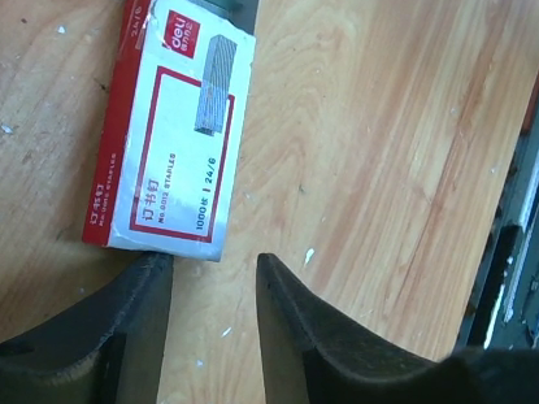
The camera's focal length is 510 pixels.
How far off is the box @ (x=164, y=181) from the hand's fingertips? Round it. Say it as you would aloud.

Three centimetres.

